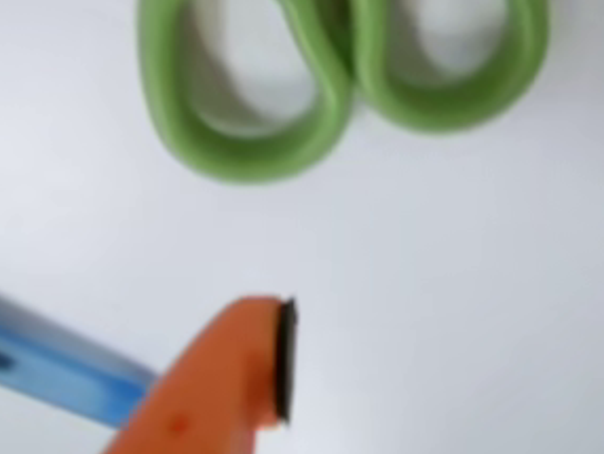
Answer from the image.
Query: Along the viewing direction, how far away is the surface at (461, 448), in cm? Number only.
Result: 18.9
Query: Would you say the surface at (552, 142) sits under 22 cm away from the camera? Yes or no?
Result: yes
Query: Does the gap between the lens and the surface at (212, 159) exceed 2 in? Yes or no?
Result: yes
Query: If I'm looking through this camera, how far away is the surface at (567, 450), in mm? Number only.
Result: 200
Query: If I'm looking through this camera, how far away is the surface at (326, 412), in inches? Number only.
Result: 6.5
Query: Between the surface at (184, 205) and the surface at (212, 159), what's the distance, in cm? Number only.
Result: 1.6
